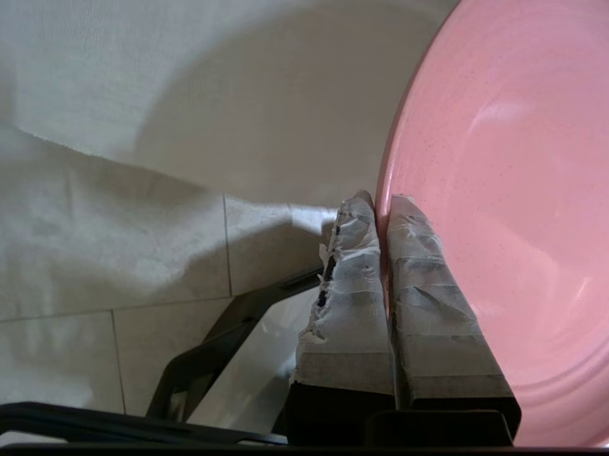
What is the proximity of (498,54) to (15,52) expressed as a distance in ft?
2.21

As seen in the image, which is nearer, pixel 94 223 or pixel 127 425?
pixel 127 425

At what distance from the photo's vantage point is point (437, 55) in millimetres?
140

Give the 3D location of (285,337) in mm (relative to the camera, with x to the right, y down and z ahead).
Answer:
(-21, 127, 478)

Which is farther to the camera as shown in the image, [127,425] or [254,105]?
[254,105]

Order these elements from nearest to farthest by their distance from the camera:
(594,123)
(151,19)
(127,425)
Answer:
(594,123), (127,425), (151,19)

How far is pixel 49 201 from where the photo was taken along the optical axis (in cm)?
63.9

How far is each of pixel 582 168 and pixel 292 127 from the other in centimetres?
54.5

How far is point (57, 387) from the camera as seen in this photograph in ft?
2.23

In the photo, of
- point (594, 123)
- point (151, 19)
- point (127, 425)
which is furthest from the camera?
point (151, 19)

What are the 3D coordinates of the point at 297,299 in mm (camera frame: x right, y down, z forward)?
(-6, 82, 476)

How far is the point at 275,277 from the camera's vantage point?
0.71m

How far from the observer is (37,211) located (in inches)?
25.14

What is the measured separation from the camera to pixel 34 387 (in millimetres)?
674

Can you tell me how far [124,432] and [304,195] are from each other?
49.7 cm

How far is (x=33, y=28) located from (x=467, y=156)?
0.67m

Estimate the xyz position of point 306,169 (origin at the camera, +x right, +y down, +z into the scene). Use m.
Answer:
(0.005, -0.099, 0.698)

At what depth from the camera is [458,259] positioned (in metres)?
0.17

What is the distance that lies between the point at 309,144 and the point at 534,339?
1.810 ft

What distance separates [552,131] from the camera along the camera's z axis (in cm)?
16.7

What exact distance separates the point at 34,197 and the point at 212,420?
1.368 ft

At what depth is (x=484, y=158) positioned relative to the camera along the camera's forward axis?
16.3 cm

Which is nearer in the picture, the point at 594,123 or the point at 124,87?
the point at 594,123
